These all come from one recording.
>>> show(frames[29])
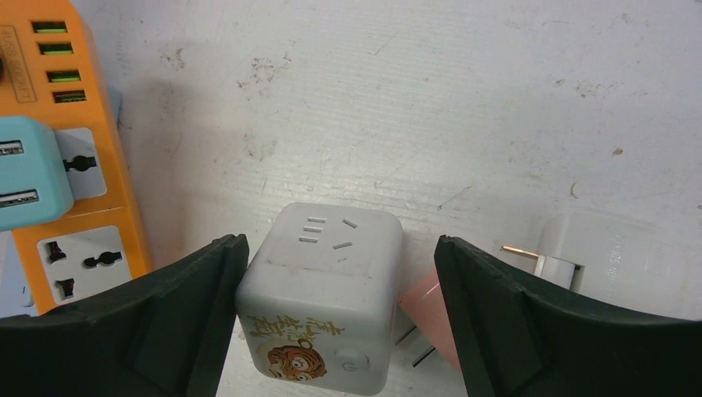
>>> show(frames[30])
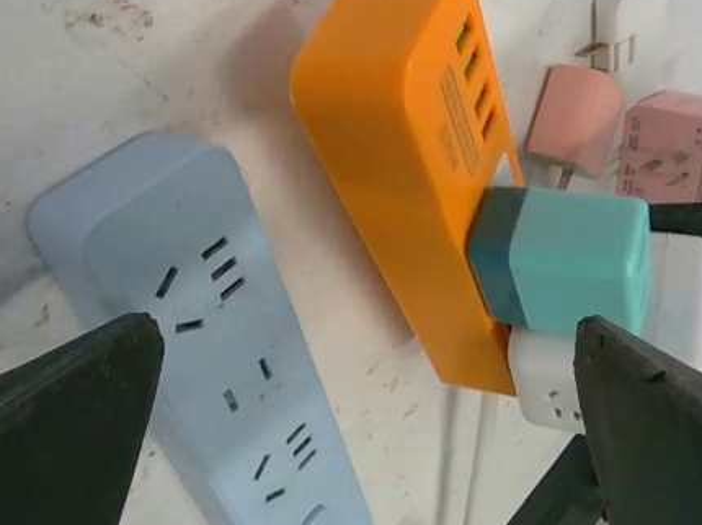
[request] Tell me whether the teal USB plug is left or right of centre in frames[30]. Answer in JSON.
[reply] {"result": "right"}
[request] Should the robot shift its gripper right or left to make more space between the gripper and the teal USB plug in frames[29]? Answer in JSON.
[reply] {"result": "right"}
